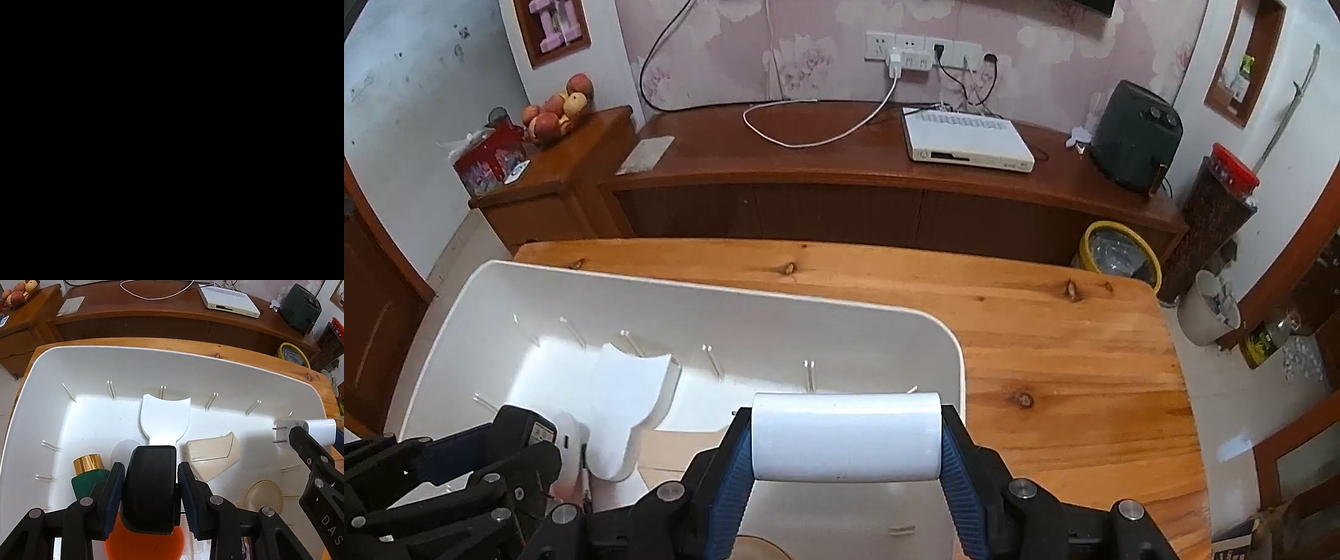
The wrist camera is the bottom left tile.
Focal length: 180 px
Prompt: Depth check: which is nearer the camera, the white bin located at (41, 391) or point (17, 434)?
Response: point (17, 434)

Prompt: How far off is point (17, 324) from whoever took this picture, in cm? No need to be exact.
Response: 49 cm

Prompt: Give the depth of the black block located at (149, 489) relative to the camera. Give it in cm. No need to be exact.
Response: 10 cm

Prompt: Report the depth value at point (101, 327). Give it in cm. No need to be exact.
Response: 79 cm

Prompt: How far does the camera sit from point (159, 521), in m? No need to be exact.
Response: 0.09 m

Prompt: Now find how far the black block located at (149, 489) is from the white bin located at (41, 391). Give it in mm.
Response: 138 mm

